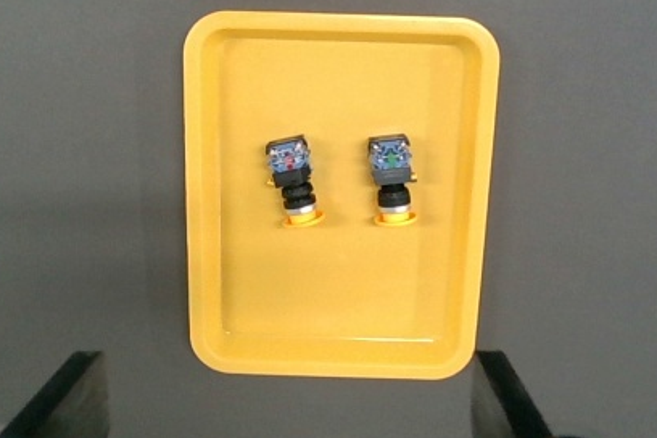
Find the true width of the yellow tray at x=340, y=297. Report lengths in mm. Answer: 262 mm
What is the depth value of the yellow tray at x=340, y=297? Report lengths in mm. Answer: 593 mm
